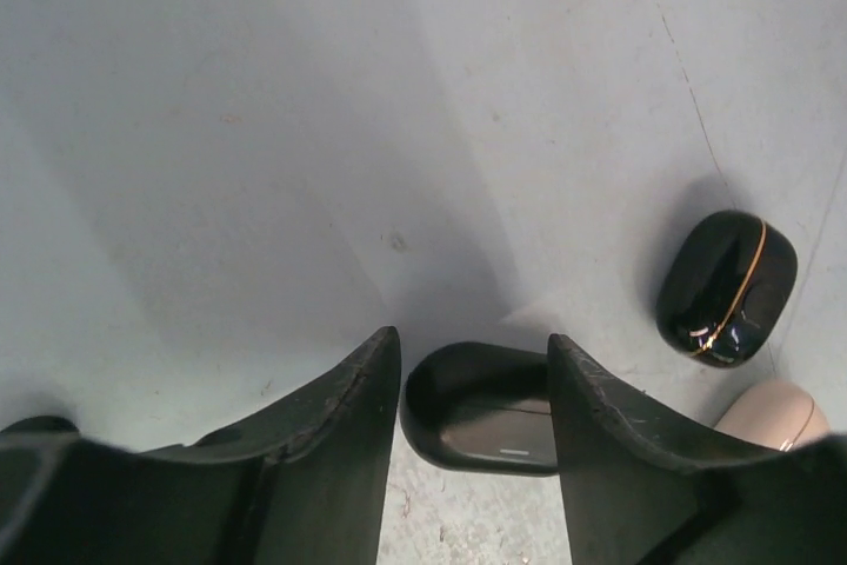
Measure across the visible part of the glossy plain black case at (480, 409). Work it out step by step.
Physical size ≈ 3.7 cm
Opposite edges: (476, 471), (486, 344)
Size in pixels = √((486 − 476)² + (471 − 344)²) = 127 px
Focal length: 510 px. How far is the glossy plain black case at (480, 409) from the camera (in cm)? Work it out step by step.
Distance = focal length × physical size / size in pixels = 510 × 3.7 / 127 = 14.9 cm
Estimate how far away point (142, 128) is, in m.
0.121
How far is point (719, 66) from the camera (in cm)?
17.0
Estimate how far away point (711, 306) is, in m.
0.165
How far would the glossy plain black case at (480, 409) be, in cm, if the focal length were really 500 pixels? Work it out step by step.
Distance = focal length × physical size / size in pixels = 500 × 3.7 / 127 = 14.6 cm
